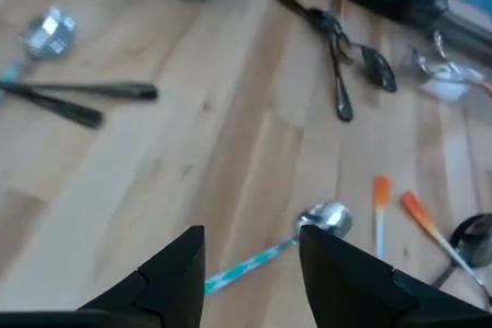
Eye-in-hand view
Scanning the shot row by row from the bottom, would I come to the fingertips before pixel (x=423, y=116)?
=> yes
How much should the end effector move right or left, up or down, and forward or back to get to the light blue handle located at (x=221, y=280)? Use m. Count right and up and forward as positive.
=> [-0.010, -0.106, 0.128]
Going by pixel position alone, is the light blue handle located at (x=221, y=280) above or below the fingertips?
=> below
